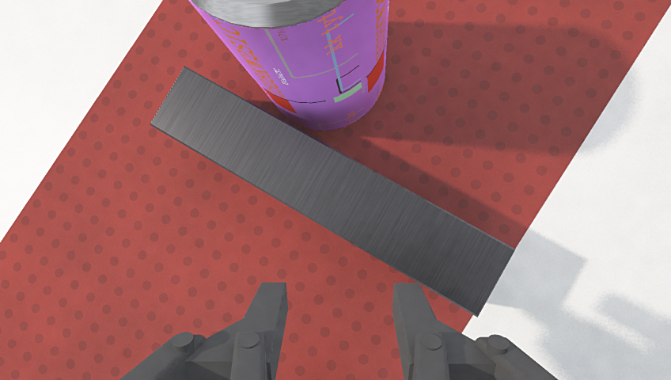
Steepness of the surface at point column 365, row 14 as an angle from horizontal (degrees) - 90°
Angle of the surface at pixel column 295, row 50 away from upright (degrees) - 0°
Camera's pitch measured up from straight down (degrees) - 8°
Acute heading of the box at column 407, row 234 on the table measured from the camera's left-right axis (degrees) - 30°
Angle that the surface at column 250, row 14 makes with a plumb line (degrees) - 45°
